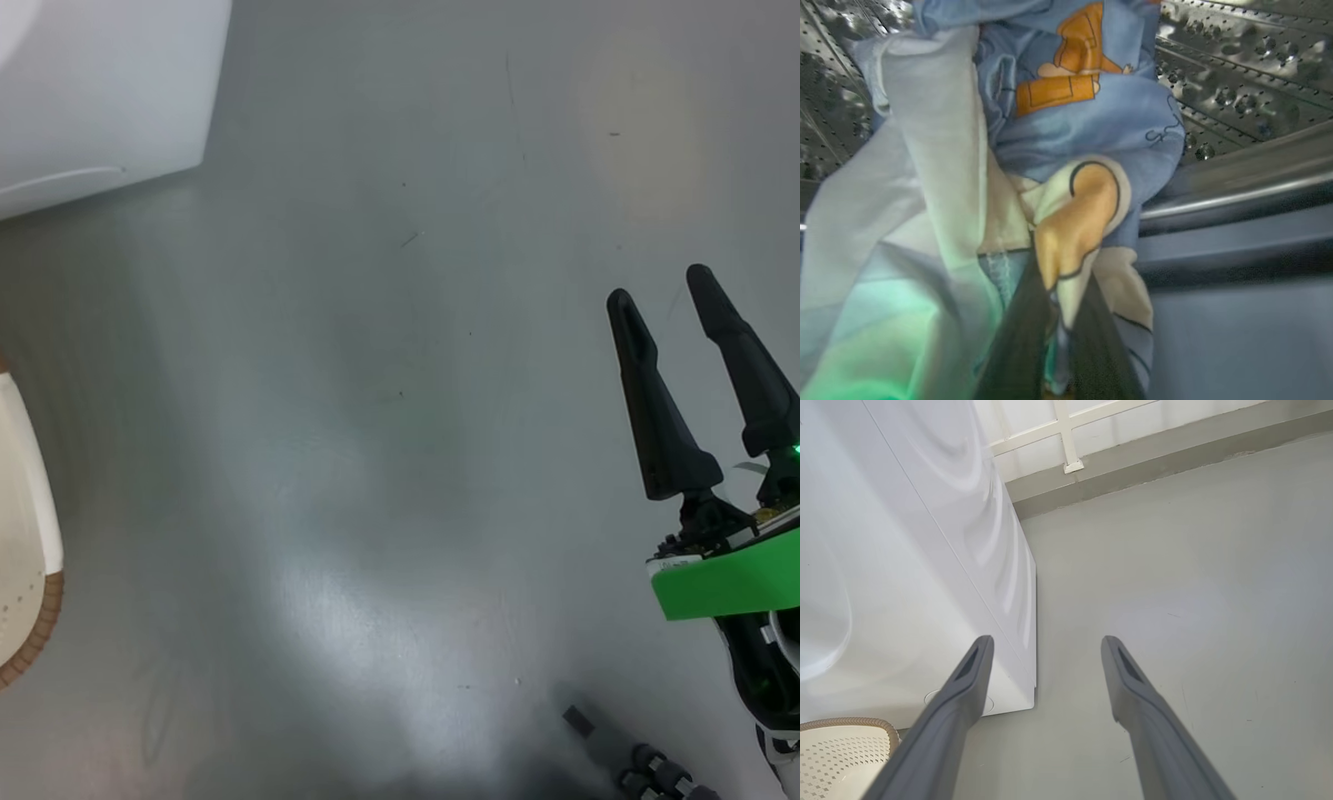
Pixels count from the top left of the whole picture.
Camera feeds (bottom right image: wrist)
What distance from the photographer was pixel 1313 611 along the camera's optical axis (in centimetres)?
45.7

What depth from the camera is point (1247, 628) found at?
46.5 cm

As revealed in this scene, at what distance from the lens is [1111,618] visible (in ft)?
1.803

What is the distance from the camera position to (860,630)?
27.6 centimetres

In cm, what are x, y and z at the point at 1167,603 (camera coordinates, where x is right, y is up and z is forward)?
(19.1, -0.7, 54.1)

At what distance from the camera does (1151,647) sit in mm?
484

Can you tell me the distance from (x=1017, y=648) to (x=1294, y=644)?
0.413m

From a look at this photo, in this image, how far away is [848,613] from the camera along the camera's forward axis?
0.261 metres

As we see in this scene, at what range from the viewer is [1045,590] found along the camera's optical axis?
25.87 inches

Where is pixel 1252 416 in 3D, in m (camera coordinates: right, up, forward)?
(0.590, 0.586, 0.891)

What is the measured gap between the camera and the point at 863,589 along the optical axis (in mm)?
239

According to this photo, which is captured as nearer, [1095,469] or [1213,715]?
[1213,715]

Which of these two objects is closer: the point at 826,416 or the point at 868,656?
the point at 826,416

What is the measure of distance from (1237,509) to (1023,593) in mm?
553

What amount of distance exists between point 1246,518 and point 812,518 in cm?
77.2

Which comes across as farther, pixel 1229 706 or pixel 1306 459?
pixel 1306 459

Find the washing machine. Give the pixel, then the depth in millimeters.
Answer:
(905,567), 228 millimeters

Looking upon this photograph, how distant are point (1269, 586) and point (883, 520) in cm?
59.1

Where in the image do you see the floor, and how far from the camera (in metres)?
[1210, 567], 0.575 metres

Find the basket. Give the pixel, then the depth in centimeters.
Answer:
[827, 755], 42.2 centimeters
